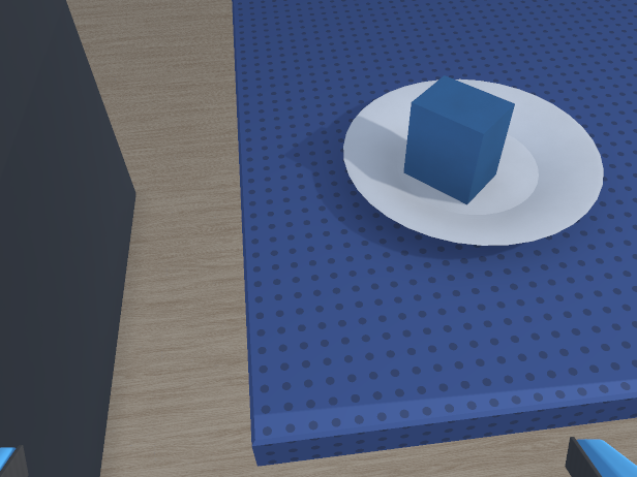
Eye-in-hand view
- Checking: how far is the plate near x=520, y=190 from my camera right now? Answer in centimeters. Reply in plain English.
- From the look of it, the plate near x=520, y=190 is 37.8 centimeters from the camera.
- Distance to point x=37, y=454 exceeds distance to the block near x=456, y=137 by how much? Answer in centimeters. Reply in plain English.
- The offset in depth of point x=37, y=454 relative to the block near x=456, y=137 is 48.2 centimeters.
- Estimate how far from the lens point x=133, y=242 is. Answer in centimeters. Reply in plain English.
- In this image, the depth of point x=133, y=242 is roughly 144.4 centimeters.
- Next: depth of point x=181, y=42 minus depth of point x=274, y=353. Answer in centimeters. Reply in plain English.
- The difference in camera distance, point x=181, y=42 minus point x=274, y=353, is 176.8 centimeters.
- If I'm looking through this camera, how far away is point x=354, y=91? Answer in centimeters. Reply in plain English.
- Point x=354, y=91 sits 46.4 centimeters from the camera.
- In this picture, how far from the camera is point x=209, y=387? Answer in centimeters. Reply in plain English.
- From where the picture was taken, point x=209, y=387 is about 117.5 centimeters away.
